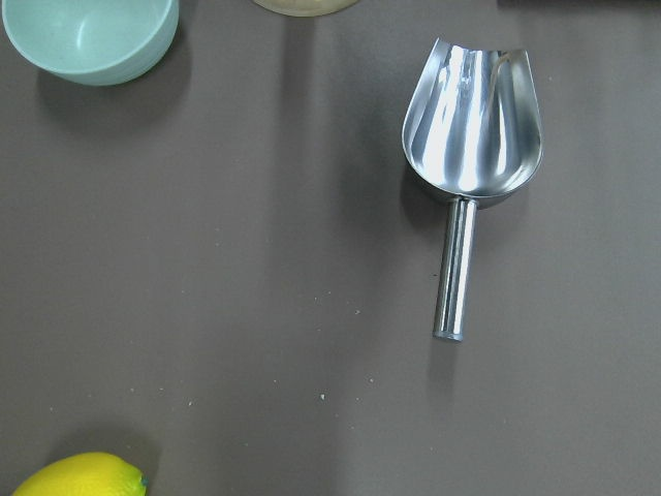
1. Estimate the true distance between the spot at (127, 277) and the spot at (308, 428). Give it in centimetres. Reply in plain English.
The direct distance between the spot at (127, 277) and the spot at (308, 428) works out to 18.0 cm.
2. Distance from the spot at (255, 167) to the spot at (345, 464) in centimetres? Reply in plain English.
Going straight from the spot at (345, 464) to the spot at (255, 167) covers 23.3 cm.
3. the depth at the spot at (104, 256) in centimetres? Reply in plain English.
The depth of the spot at (104, 256) is 37.7 cm.
